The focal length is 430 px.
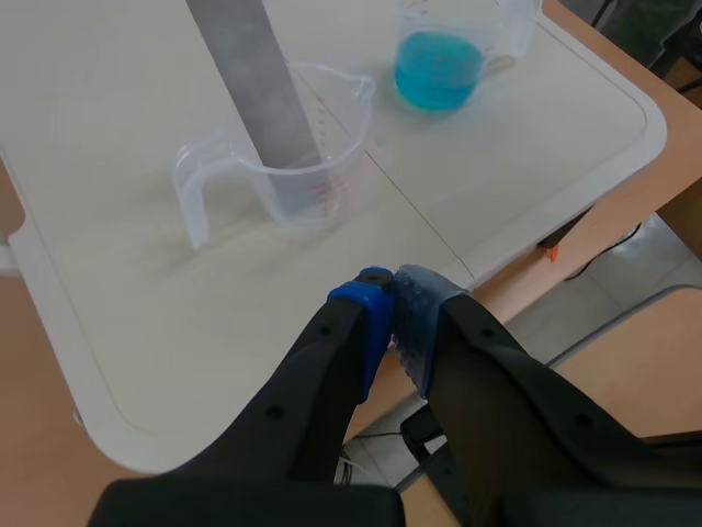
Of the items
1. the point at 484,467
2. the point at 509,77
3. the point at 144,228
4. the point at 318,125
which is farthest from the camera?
the point at 509,77

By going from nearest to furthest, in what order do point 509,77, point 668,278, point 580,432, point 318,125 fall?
point 580,432
point 318,125
point 509,77
point 668,278

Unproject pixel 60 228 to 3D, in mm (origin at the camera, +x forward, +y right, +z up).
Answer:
(318, -219, 32)

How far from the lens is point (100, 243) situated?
315 mm

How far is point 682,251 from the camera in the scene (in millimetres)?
1409

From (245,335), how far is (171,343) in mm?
49

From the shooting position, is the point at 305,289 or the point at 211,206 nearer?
the point at 305,289

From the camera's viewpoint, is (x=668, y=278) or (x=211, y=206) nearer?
(x=211, y=206)

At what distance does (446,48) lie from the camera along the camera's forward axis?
13.02 inches

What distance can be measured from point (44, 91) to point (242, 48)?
22.9cm

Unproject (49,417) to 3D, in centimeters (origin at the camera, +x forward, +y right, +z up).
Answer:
(47.1, -33.6, -16.1)

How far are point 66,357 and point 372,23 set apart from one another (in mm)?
403

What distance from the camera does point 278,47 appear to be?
28.2cm

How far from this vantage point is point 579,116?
1.284 ft

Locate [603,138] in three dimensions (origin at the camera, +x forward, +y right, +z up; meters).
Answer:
(0.382, 0.223, 0.119)

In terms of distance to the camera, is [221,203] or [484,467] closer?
[484,467]

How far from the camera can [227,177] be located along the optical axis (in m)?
0.347

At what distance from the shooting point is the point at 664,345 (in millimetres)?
520

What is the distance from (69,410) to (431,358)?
1.682 ft

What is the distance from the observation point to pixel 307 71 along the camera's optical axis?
0.401m

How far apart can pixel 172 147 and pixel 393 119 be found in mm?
190

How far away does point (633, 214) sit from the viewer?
0.616 metres

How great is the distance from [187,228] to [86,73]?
20.0 cm
